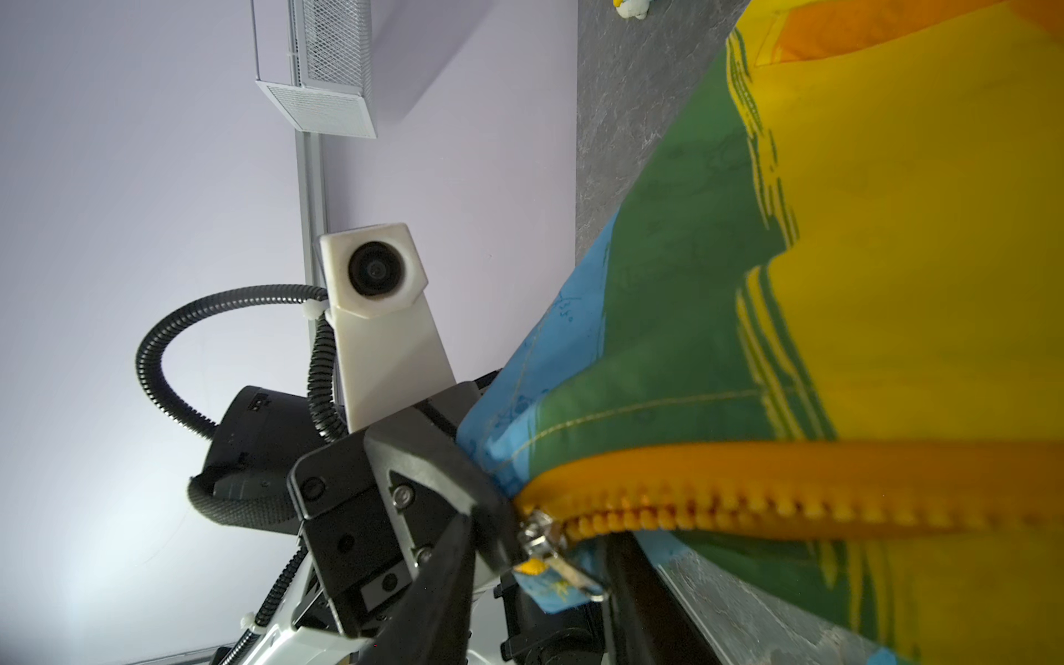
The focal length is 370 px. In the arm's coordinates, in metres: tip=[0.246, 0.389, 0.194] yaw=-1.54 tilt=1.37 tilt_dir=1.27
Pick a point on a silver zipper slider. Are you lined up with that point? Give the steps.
Silver zipper slider: at (538, 531)
Where the gripper would land if lowered straight down: (533, 533)
Offset right in the picture ≈ 0.011 m
Offset up in the picture ≈ 0.009 m
Picture right, in the arm's axes = (cos(yaw), sin(yaw)) = (cos(-1.54), sin(-1.54)) = (0.031, -1.000)
Picture up, in the arm's axes = (-sin(yaw), cos(yaw)) = (1.000, 0.031)
Move = offset right × picture right + offset up × picture up = 0.011 × (0.031, -1.000) + 0.009 × (1.000, 0.031) = (0.009, -0.011) m
Target = tip + move = (0.246, 0.389) + (0.009, -0.011) = (0.255, 0.378) m
Length of the move = √(0.009² + (-0.011)²) = 0.014 m
Lined up (within 0.02 m)? 0.014 < 0.02, so yes
